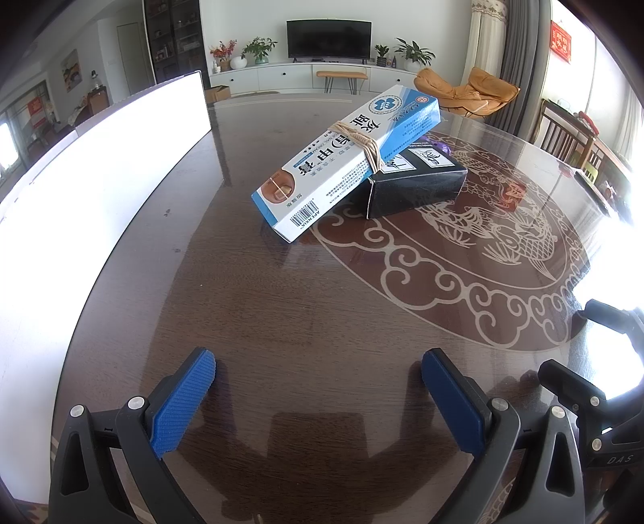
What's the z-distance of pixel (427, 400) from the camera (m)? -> 0.120 m
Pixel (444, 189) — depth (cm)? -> 21.0 cm
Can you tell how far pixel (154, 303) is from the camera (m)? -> 0.155 m
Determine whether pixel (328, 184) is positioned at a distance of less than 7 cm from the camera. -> No
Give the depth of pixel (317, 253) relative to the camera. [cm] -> 18.3 cm
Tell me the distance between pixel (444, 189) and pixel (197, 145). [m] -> 0.339 m
